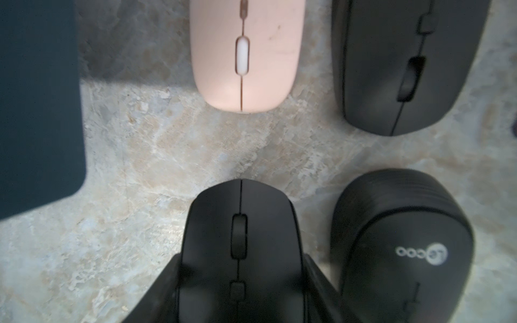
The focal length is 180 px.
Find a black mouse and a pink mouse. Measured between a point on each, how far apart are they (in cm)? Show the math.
Black mouse: at (404, 45), depth ≈ 7.7 cm
Pink mouse: at (245, 34), depth ≈ 8.6 cm
Offset across the image ≈ 6.9 cm
Depth offset = 8.6 - 7.7 = 0.9 cm
Total distance = sqrt(offset across the image^2 + depth offset^2) = sqrt(6.9^2 + 0.9^2) = 7.0 cm
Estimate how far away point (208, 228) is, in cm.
8.5
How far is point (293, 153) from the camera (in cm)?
11.2
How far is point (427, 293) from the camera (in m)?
0.08
